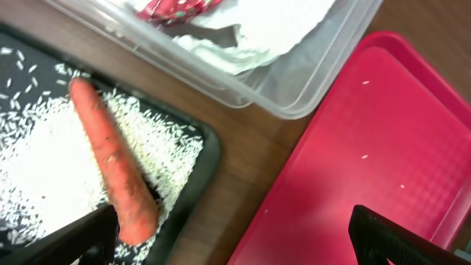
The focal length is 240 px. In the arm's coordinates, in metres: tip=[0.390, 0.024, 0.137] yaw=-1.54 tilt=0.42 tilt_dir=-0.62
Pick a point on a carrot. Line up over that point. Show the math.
Carrot: at (129, 196)
Spot straight below the gripper: (195, 149)
Gap right in the image ≈ -0.057 m
Gap up in the image ≈ -0.030 m
Image right, in the arm's axes = (cos(yaw), sin(yaw)) = (cos(-1.54), sin(-1.54)) = (0.031, -1.000)
Image up, in the arm's axes = (-sin(yaw), cos(yaw)) = (1.000, 0.031)
Move = gap right × image right + gap up × image up = -0.057 × (0.031, -1.000) + (-0.030) × (1.000, 0.031) = (-0.032, 0.056) m
Target = tip + move = (0.390, 0.024) + (-0.032, 0.056) = (0.358, 0.080) m
Length of the move = √((-0.032)² + 0.056²) = 0.064 m
Lined up before moving (within 0.02 m)? 0.064 ≥ 0.02, so no
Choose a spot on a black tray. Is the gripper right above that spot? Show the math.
Black tray: at (207, 164)
Spot straight below the gripper: (195, 149)
Gap right in the image ≈ 0.012 m
Gap up in the image ≈ -0.015 m
Image right, in the arm's axes = (cos(yaw), sin(yaw)) = (cos(-1.54), sin(-1.54)) = (0.031, -1.000)
Image up, in the arm's axes = (-sin(yaw), cos(yaw)) = (1.000, 0.031)
Move = gap right × image right + gap up × image up = 0.012 × (0.031, -1.000) + (-0.015) × (1.000, 0.031) = (-0.015, -0.012) m
Target = tip + move = (0.390, 0.024) + (-0.015, -0.012) = (0.375, 0.012) m
Length of the move = √((-0.015)² + (-0.012)²) = 0.019 m
Lined up (within 0.02 m)? 0.019 < 0.02, so yes
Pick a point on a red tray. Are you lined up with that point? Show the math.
Red tray: at (380, 157)
Spot straight below the gripper: (195, 149)
Gap right in the image ≈ 0.230 m
Gap up in the image ≈ -0.021 m
Image right, in the arm's axes = (cos(yaw), sin(yaw)) = (cos(-1.54), sin(-1.54)) = (0.031, -1.000)
Image up, in the arm's axes = (-sin(yaw), cos(yaw)) = (1.000, 0.031)
Move = gap right × image right + gap up × image up = 0.230 × (0.031, -1.000) + (-0.021) × (1.000, 0.031) = (-0.014, -0.231) m
Target = tip + move = (0.390, 0.024) + (-0.014, -0.231) = (0.376, -0.207) m
Length of the move = √((-0.014)² + (-0.231)²) = 0.231 m
Lined up (within 0.02 m)? 0.231 ≥ 0.02, so no
